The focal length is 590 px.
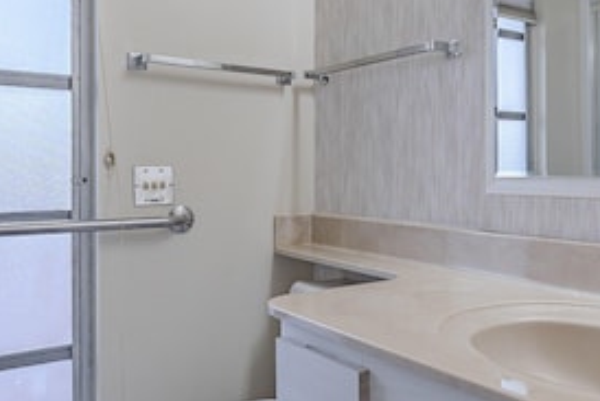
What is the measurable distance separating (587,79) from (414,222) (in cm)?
61

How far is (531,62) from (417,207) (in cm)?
50

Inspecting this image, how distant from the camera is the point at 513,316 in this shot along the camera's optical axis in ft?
3.19

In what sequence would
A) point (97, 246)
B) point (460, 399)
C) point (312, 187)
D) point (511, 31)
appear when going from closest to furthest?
point (460, 399) < point (511, 31) < point (97, 246) < point (312, 187)

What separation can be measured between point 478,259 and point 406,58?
59 centimetres

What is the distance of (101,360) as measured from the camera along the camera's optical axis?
5.64 feet

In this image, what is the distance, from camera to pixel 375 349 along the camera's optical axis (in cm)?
83

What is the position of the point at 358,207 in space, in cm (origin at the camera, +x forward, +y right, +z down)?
(180, 19, 2)

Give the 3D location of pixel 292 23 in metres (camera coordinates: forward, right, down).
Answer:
(1.97, -0.01, -0.59)

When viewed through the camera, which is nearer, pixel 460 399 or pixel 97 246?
pixel 460 399

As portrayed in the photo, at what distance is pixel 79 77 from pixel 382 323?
119 cm

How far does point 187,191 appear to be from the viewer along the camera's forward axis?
1.81m

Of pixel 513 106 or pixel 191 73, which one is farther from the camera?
pixel 191 73

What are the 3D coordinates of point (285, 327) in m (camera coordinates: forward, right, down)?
(1.06, -0.02, 0.22)

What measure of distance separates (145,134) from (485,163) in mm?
949

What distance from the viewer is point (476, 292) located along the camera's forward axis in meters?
1.14

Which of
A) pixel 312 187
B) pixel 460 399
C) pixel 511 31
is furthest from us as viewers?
pixel 312 187

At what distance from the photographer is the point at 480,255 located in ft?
4.36

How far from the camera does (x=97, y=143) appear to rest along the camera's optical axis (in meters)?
1.70

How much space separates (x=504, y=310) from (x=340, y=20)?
3.84ft

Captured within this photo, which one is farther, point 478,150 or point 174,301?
point 174,301

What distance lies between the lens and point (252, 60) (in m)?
1.90

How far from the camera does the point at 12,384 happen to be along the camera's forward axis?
170cm
